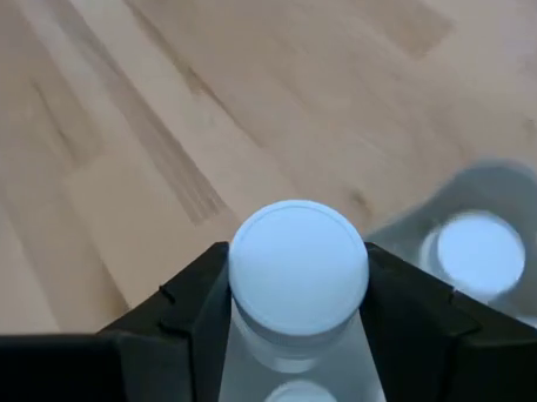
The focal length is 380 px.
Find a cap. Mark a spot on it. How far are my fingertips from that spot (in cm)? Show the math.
Where the fingertips would meet: pixel (291, 256), depth ≈ 10.9 cm
Cap: pixel (297, 253), depth ≈ 9.3 cm
Ahead = object depth - fingertip depth = 9.3 - 10.9 = -1.6 cm
Right of the fingertips ≈ 0.0 cm
Down from the fingertips ≈ -0.3 cm
Distance = √(ahead² + right² + down²) = √((-1.6)² + 0.0² + (-0.3)²) = 1.6 cm
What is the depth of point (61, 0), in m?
0.38
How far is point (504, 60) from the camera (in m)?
0.28
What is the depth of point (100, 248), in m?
0.27
